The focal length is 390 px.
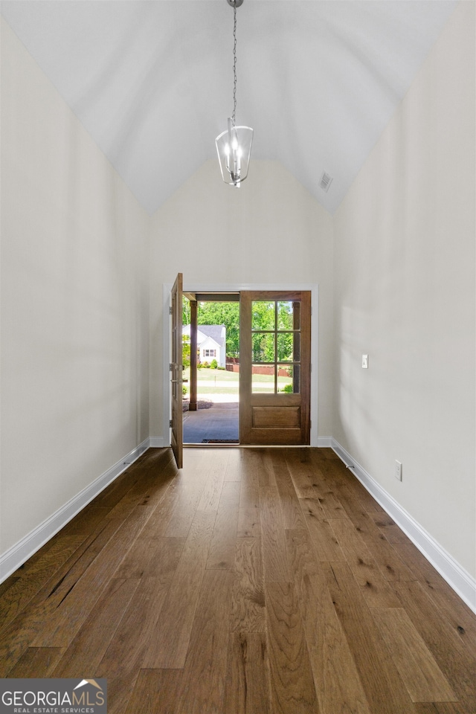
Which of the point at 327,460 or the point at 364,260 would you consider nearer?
the point at 364,260

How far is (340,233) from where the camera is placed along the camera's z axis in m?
4.32

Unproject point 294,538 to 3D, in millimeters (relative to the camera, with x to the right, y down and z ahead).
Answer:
(348, 1122, 2404)

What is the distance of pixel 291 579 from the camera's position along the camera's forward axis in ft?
6.48

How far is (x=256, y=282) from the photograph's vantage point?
4684 mm

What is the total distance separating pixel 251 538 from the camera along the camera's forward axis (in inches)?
95.0

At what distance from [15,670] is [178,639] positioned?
23.0 inches

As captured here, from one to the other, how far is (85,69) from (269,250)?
8.60ft

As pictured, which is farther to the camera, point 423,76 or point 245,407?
point 245,407

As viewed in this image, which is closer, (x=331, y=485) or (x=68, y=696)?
(x=68, y=696)

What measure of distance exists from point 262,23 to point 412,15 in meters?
1.13

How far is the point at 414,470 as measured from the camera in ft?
7.91

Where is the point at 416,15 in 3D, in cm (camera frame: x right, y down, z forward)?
(96, -183, 207)

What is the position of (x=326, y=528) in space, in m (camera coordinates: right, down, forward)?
(0.58, 1.12, 2.53)

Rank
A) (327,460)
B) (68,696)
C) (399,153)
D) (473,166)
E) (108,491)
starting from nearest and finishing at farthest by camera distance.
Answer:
1. (68,696)
2. (473,166)
3. (399,153)
4. (108,491)
5. (327,460)

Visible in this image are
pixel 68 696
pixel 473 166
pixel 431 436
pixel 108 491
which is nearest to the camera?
pixel 68 696

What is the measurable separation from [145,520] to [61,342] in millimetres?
1336

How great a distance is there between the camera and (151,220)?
15.4 ft

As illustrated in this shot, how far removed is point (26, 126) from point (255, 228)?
9.44ft

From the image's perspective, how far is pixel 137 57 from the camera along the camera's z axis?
8.99 feet

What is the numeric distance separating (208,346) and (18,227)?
1009 cm

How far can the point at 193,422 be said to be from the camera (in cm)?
698

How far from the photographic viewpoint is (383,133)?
2932 mm
